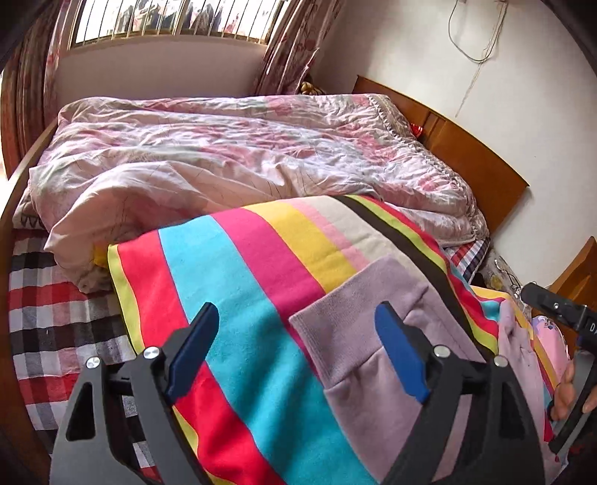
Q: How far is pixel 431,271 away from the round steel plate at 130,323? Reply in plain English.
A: I can't see the round steel plate here.
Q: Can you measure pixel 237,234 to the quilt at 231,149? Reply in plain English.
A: Around 39.9 cm, point to point.
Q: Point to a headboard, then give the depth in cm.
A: 478,160, 107.1 cm
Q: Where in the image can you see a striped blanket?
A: 239,284
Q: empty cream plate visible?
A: No.
